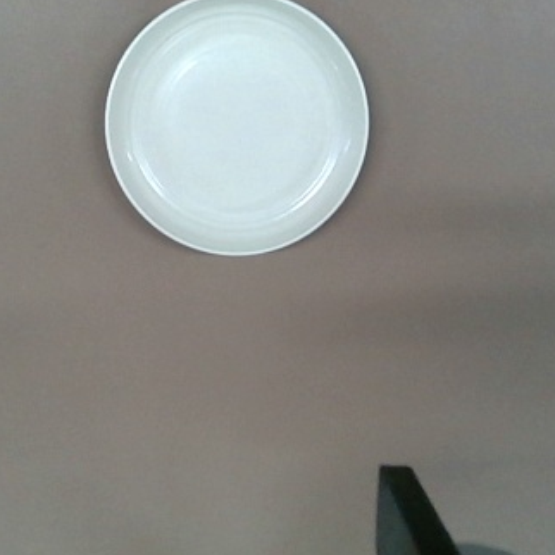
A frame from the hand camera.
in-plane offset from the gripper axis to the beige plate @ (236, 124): 18 mm right, then 105 mm up.
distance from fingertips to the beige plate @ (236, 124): 388 mm.
